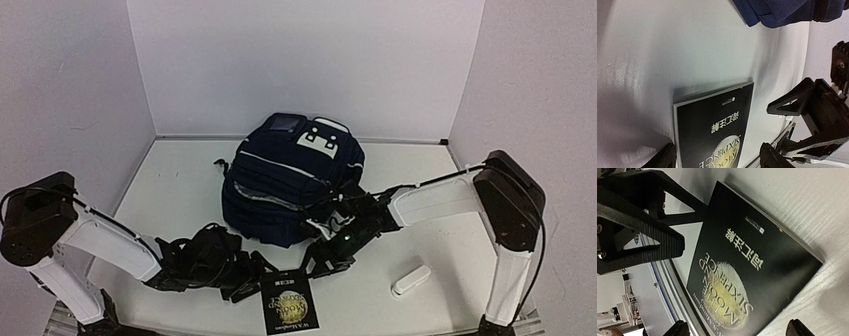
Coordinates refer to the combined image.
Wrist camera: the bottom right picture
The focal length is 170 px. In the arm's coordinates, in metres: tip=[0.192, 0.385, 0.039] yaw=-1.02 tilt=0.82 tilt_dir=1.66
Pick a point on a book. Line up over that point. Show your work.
Book: pixel (748, 276)
Going straight down, the gripper lands at: (777, 305)
Offset right in the image ≈ -0.027 m
Offset up in the image ≈ 0.018 m
Image right, in the arm's axes = (cos(yaw), sin(yaw)) = (cos(-1.02), sin(-1.02)) = (0.523, -0.852)
Image up, in the arm's axes = (-sin(yaw), cos(yaw)) = (0.852, 0.523)
Move = offset right × image right + offset up × image up = -0.027 × (0.523, -0.852) + 0.018 × (0.852, 0.523) = (0.001, 0.032) m
Goal = tip + move = (0.192, 0.385) + (0.001, 0.032) = (0.193, 0.417) m
Length of the move = √(0.001² + 0.032²) = 0.032 m
Lined up already (within 0.02 m)? 0.032 ≥ 0.02, so no
